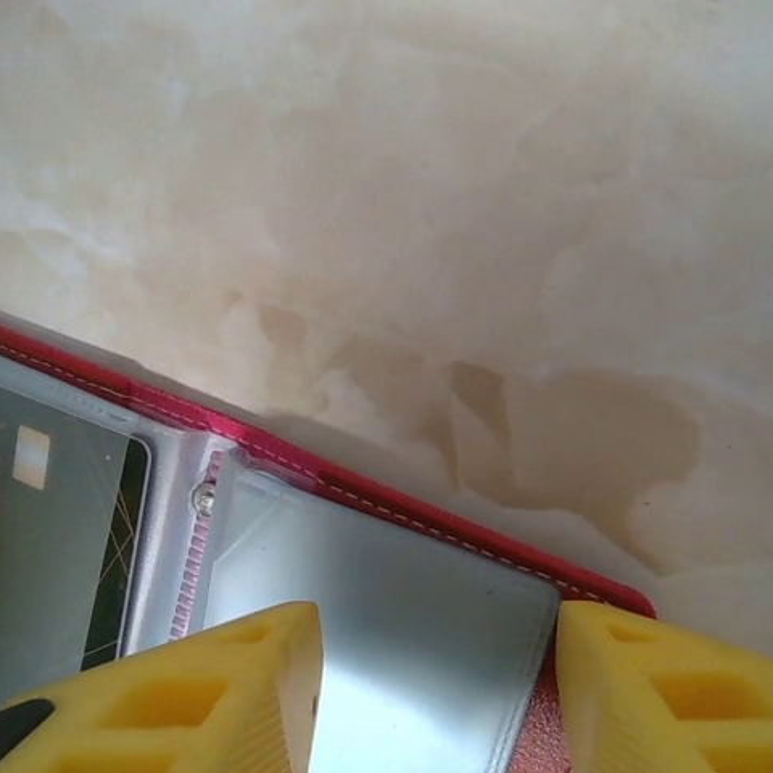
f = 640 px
> Quick one: fingertip distance to the grey pocket located at (388, 630)?
0.6 inches
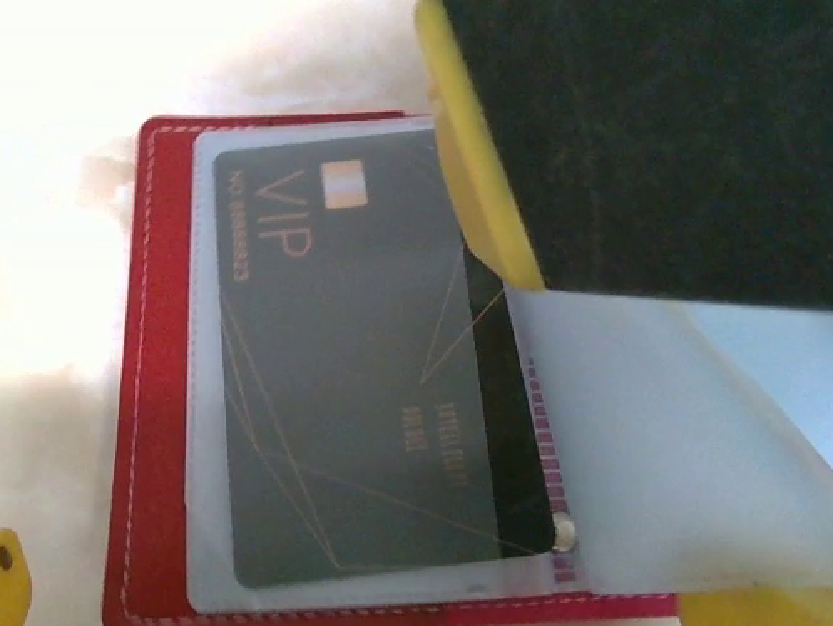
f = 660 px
> Quick one: fingertip distance to the loose sleeve located at (695, 422)?
2.0 inches
